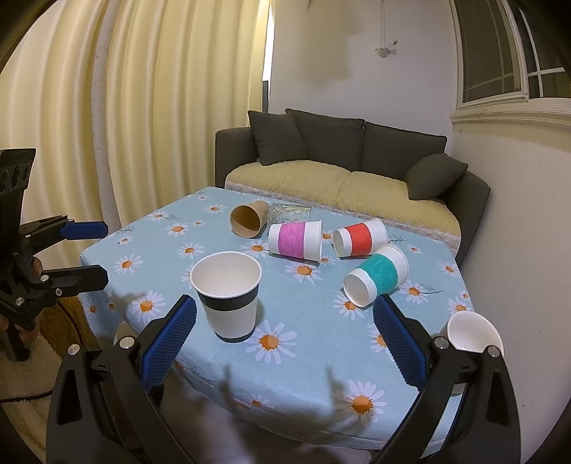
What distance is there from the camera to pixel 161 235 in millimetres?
443

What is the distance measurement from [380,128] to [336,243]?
3.674 ft

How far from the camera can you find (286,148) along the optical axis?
118.6cm

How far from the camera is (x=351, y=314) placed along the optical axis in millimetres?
291

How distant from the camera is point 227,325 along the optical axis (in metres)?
0.217

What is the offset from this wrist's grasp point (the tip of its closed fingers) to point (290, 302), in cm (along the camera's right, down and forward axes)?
(1.0, 5.9, 17.9)

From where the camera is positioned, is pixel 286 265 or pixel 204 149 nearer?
pixel 286 265

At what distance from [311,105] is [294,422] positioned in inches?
66.77

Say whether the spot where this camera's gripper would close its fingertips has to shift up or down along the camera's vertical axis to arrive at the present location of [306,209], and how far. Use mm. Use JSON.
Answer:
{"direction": "up", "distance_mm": 91}

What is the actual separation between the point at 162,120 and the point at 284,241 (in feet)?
3.193

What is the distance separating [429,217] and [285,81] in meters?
1.407

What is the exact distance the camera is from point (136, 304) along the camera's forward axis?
26.7 centimetres

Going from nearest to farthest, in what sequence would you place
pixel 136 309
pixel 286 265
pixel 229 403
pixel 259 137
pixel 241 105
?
1. pixel 229 403
2. pixel 136 309
3. pixel 286 265
4. pixel 259 137
5. pixel 241 105

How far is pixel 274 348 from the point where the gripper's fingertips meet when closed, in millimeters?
146

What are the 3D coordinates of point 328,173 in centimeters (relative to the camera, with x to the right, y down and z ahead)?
(23.6, -32.8, 108.7)

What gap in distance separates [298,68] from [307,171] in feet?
3.131

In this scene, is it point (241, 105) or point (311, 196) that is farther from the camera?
point (241, 105)

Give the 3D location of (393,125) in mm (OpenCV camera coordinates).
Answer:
(747, -756, 1210)

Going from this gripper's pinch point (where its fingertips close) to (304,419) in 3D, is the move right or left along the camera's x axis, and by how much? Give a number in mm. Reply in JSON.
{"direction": "right", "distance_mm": 23}

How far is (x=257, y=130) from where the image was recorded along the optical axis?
109.6 cm

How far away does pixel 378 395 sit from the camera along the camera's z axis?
178mm

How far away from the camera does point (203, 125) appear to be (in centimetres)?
111.6

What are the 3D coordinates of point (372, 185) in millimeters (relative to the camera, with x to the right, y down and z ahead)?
(441, -255, 992)

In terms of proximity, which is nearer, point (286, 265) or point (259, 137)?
point (286, 265)

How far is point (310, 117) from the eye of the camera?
1.260 metres

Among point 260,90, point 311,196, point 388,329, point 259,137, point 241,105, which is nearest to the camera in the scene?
point 388,329

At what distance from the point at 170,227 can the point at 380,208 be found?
74.8 centimetres
